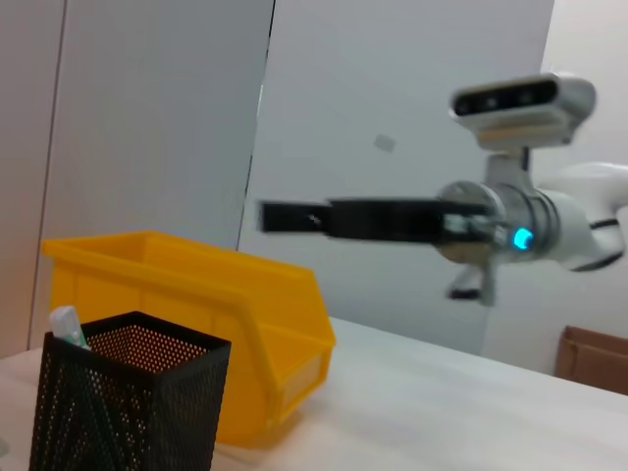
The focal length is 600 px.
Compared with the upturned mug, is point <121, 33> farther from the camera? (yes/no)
I can't tell, because I don't see any upturned mug.
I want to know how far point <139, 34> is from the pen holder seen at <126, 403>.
The distance of point <139, 34> from the pen holder seen at <126, 403> is about 45.8 cm.
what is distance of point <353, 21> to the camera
Point <353, 21> lies at roughly 89.9 cm from the camera.
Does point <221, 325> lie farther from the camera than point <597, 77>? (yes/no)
No.
